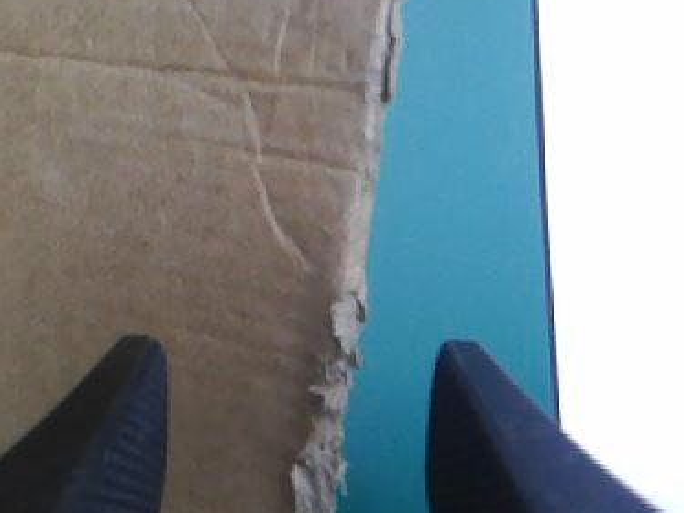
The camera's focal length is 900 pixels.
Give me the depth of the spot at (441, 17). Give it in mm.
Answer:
239
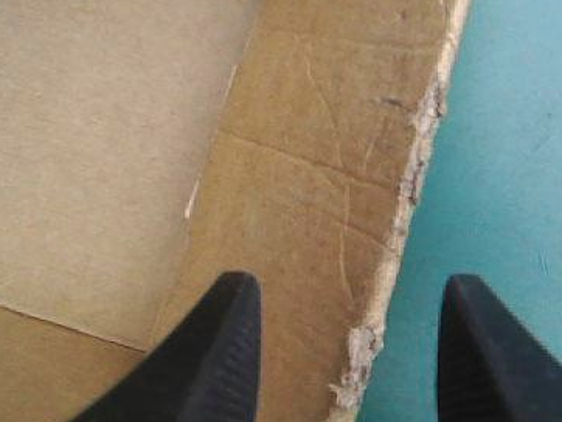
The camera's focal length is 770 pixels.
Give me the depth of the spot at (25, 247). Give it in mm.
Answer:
286
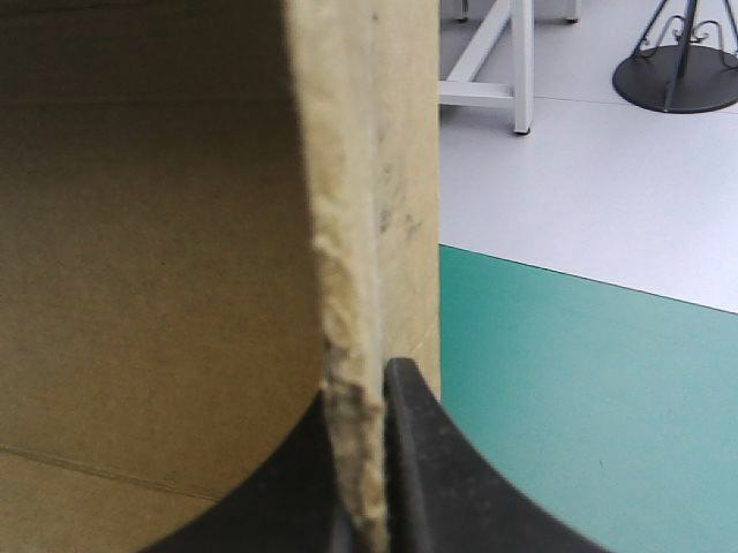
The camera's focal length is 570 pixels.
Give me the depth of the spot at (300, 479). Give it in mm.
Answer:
75
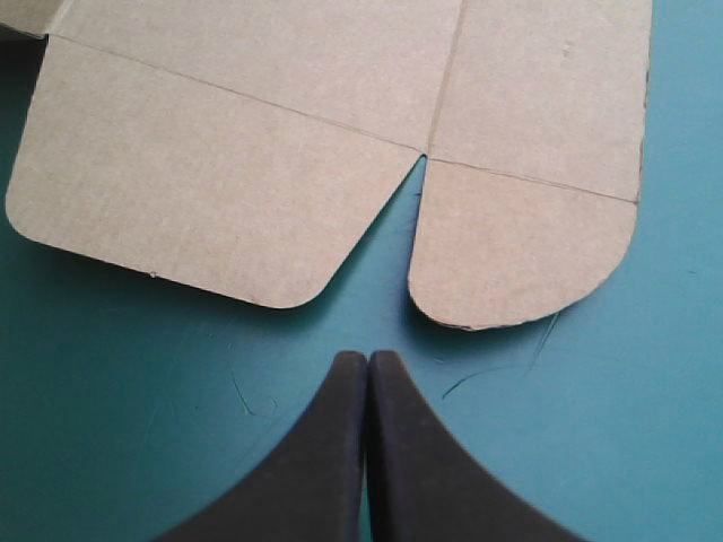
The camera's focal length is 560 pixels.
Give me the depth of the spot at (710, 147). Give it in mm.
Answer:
268
